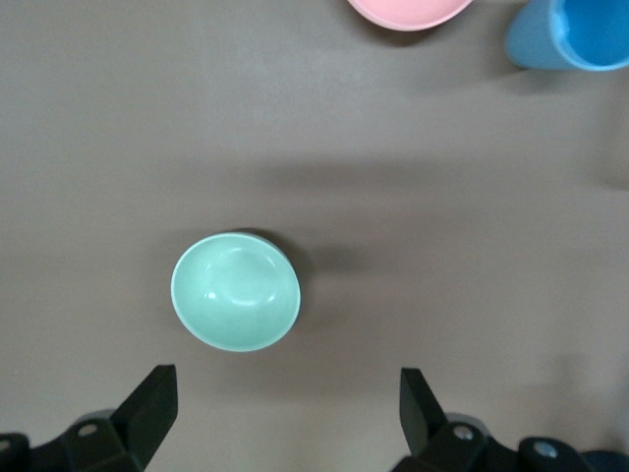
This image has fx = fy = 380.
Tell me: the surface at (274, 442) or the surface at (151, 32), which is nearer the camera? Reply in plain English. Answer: The surface at (151, 32).
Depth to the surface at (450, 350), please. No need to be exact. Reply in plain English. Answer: Around 47 centimeters.
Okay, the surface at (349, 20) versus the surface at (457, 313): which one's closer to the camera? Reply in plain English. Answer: It looks like the surface at (349, 20) is nearer.
